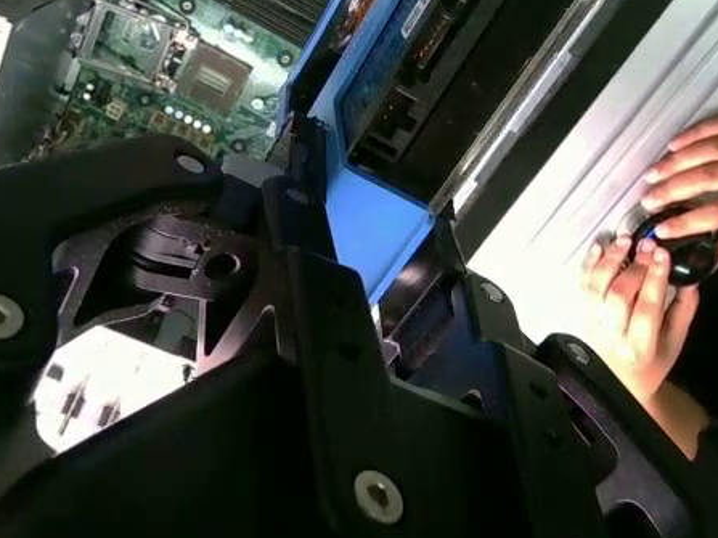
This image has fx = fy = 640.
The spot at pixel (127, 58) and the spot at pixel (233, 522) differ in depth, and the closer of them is the spot at pixel (233, 522).
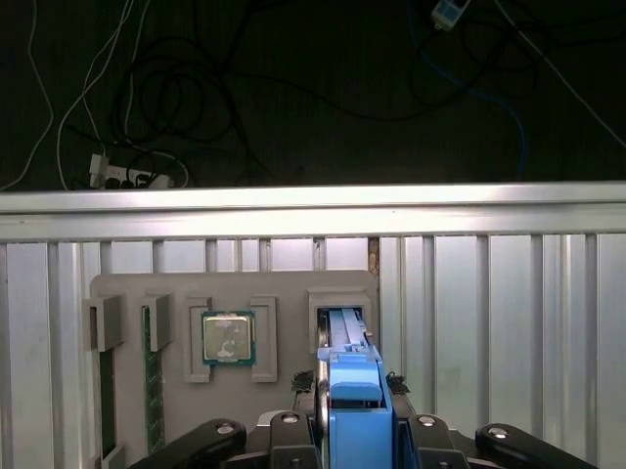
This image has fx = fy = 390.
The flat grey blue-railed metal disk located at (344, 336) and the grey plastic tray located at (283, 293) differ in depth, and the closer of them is the flat grey blue-railed metal disk.
